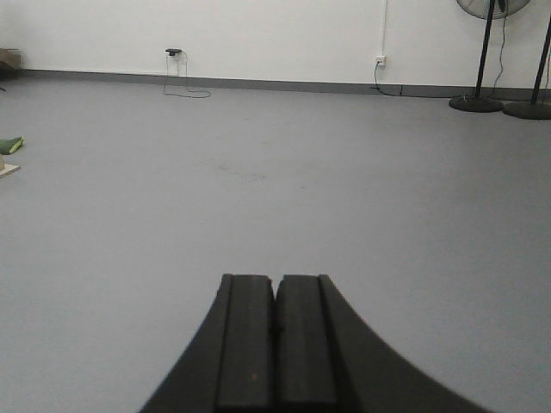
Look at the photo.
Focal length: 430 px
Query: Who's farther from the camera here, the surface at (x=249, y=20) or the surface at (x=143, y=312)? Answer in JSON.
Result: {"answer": "surface at (x=249, y=20)"}
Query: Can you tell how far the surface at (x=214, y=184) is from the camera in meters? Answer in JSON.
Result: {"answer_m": 2.31}
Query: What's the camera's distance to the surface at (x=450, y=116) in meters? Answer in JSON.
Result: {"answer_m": 3.25}
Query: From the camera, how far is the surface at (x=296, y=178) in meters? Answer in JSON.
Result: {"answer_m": 2.34}
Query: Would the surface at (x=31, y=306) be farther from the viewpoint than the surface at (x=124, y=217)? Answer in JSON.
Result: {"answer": false}
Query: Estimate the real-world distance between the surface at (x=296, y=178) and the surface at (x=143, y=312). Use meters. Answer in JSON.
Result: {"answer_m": 1.17}
